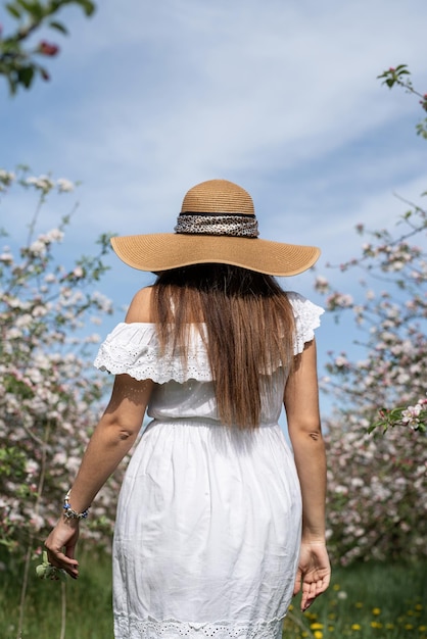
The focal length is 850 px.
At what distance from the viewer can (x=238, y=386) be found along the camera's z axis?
250cm

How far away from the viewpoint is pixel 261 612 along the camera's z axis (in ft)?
8.38

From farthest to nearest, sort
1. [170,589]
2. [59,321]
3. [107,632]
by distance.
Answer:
[59,321] → [107,632] → [170,589]

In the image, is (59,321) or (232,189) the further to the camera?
(59,321)

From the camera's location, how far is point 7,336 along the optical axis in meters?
5.22

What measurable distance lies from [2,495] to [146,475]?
2.98m

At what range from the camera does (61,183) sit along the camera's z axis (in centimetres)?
568

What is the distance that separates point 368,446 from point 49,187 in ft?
9.37

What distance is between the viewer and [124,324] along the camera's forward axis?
2594 millimetres

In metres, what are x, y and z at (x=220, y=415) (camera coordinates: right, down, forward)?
(0.02, 0.28, 2.51)

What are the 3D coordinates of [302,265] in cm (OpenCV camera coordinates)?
(29, -17, 275)

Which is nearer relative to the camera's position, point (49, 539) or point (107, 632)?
point (49, 539)

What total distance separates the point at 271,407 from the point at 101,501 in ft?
13.9

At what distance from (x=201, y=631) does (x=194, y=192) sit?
53.5 inches

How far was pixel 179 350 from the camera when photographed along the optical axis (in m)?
2.51

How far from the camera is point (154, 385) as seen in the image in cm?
258

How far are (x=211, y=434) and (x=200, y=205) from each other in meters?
0.74

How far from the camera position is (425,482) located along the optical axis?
17.9ft

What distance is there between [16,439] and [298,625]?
2.06 m

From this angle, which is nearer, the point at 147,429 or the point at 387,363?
the point at 147,429

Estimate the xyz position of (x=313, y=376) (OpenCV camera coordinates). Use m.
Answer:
(0.32, 0.18, 2.71)

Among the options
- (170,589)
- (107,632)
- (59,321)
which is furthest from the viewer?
(59,321)

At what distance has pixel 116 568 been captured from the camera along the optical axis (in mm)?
2582
